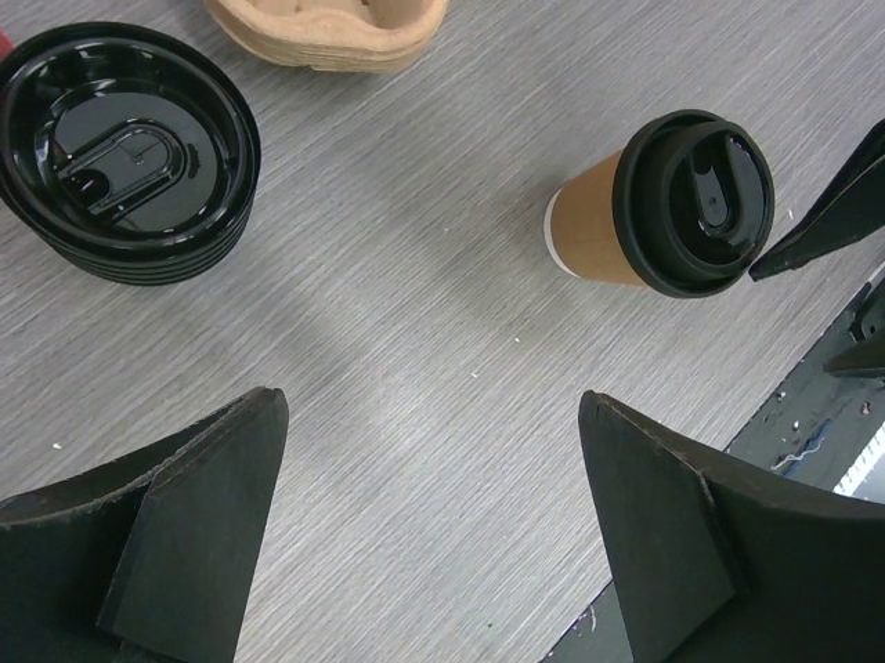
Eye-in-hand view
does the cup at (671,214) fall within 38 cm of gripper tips yes
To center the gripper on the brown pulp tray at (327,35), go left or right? left
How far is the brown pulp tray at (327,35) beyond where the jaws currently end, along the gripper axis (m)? 0.152
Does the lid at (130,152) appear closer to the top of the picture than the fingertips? yes
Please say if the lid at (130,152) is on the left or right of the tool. left
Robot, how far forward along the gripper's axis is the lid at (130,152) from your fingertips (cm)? 10.6
